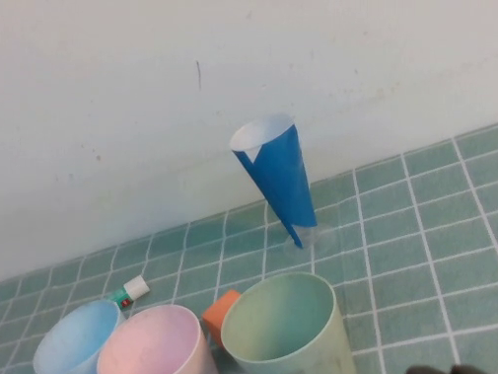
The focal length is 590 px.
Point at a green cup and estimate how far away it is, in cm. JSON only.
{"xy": [284, 333], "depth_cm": 41.6}
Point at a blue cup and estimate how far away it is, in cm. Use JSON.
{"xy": [65, 357], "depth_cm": 47.2}
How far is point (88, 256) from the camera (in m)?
0.71
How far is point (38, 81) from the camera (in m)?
0.58
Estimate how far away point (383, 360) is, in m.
0.41
